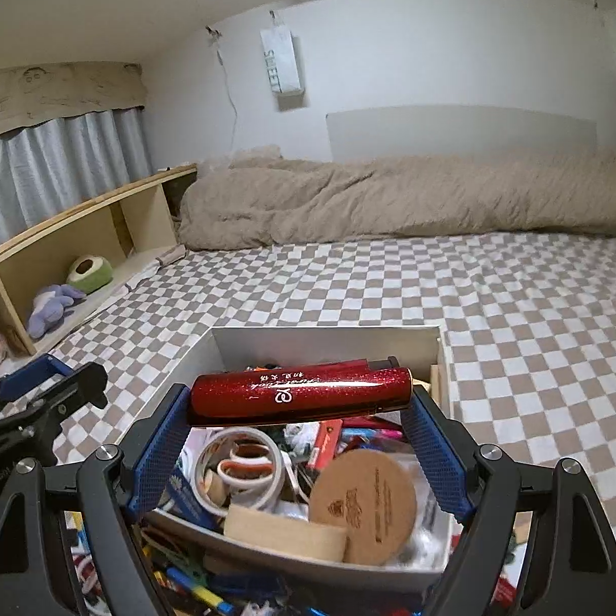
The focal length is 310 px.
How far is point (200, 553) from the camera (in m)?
0.22
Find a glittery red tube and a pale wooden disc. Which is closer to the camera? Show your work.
Glittery red tube: pixel (301, 395), depth ~ 10.1 cm
Pale wooden disc: pixel (362, 507), depth ~ 18.7 cm
Comparison: 10.1 < 18.7
Closer: glittery red tube
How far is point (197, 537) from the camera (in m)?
0.19
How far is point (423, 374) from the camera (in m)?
0.36
